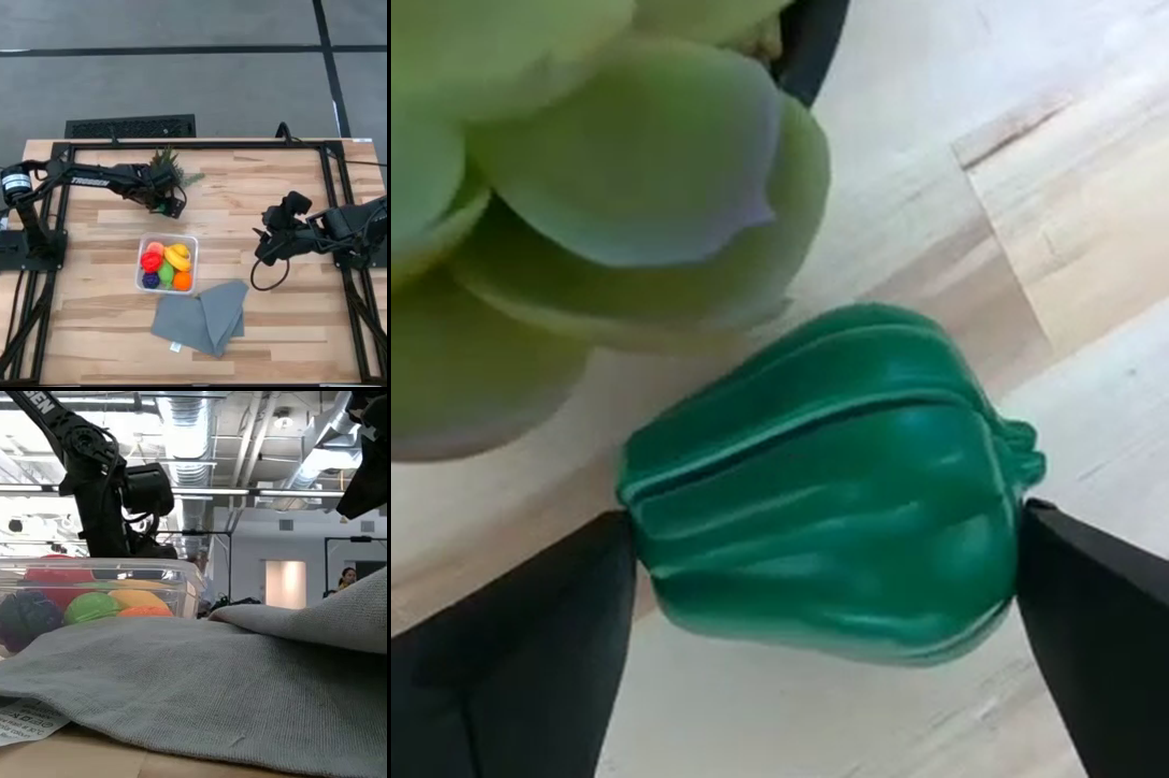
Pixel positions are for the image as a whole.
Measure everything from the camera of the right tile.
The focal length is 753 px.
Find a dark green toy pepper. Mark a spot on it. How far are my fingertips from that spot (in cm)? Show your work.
Where the fingertips would meet: at (819, 542), depth ≈ 11.0 cm
Dark green toy pepper: at (838, 487), depth ≈ 9.0 cm
Forward = object depth − fingertip depth = 9.0 − 11.0 = -2.0 cm
Right of the fingertips ≈ 0.1 cm
Down from the fingertips ≈ -1.0 cm
Distance = √(forward² + right² + down²) = √((-2.0)² + 0.1² + (-1.0)²) = 2.2 cm
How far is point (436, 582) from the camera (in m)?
0.120
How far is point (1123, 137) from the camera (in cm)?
13.3
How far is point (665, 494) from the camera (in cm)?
9.7
